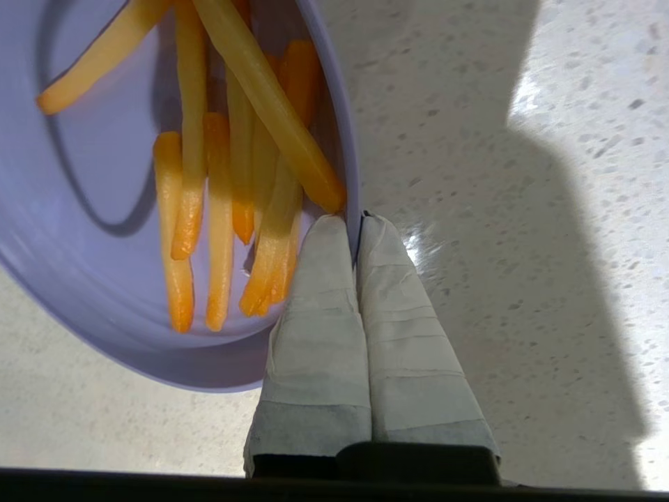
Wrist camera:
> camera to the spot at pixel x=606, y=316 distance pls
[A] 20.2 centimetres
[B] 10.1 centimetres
A
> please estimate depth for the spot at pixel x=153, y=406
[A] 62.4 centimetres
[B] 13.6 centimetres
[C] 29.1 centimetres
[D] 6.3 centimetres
C
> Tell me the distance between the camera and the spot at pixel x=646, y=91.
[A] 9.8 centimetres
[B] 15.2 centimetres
B
